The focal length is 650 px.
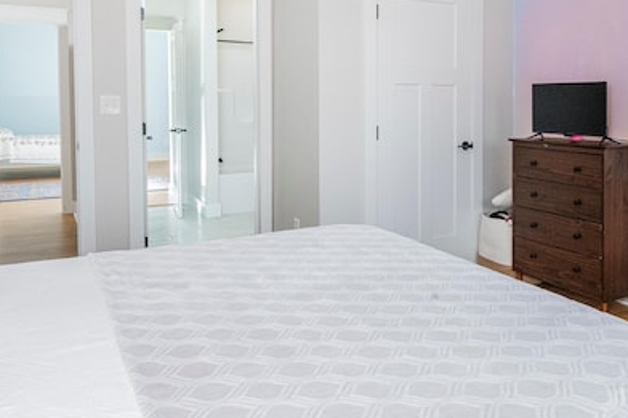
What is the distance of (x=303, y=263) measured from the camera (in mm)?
2153

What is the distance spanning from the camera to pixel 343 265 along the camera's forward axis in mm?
2121

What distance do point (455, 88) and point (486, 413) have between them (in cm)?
359

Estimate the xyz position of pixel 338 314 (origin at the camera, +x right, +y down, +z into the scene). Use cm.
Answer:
(6, 26, 164)

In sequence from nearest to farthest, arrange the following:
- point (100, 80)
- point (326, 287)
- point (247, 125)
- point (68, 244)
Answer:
1. point (326, 287)
2. point (100, 80)
3. point (68, 244)
4. point (247, 125)

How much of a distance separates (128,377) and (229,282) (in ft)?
2.25

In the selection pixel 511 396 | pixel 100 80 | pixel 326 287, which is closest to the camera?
pixel 511 396

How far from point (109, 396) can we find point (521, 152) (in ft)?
10.7

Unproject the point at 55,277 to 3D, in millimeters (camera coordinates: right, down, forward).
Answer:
(-782, 207, 2081)

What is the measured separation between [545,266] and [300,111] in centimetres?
182

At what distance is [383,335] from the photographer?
1478 mm

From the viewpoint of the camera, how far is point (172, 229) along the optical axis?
20.1ft

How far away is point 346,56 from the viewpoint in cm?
404

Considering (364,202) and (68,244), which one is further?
(68,244)

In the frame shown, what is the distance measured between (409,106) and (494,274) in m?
2.51

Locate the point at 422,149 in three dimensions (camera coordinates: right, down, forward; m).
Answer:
(0.73, -0.40, 4.35)

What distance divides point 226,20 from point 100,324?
5.37 m

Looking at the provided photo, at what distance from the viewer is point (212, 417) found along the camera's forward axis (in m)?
1.13

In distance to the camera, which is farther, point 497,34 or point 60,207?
point 60,207

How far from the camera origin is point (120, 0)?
162 inches

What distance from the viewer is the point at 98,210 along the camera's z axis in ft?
13.8

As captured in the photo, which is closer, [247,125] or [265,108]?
[265,108]

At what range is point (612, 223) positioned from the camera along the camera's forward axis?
11.3ft
